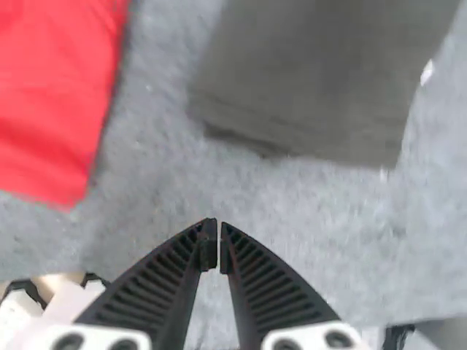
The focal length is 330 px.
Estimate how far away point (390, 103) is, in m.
0.230
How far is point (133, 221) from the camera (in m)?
0.256
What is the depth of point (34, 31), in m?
0.208
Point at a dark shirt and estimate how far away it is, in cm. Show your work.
Location: (321, 73)
Opposite edges: (191, 83), (419, 83)
Span in the image = 419 − 191 = 228 px
Actual span ≈ 15.5 cm
Depth = focal length × actual span / span in the image = 330 × 15.5 / 228 = 22.4 cm
